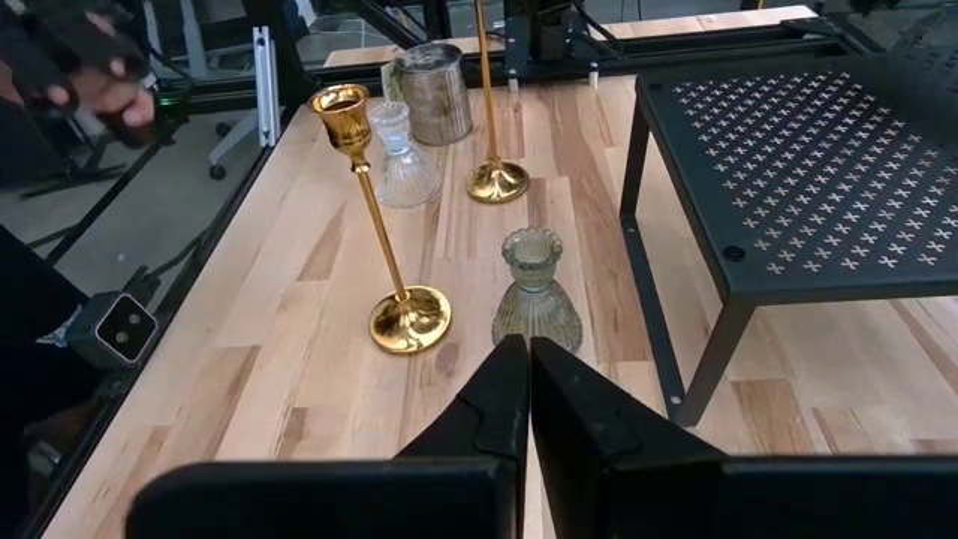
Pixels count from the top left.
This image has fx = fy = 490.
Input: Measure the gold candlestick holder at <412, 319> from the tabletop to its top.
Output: It stands 19.1 cm high.
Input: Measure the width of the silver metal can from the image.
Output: Something like 6.9 cm.
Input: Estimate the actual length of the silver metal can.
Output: My estimate is 11.8 cm.
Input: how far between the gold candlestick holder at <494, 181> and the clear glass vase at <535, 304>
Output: They're about 20.4 cm apart.
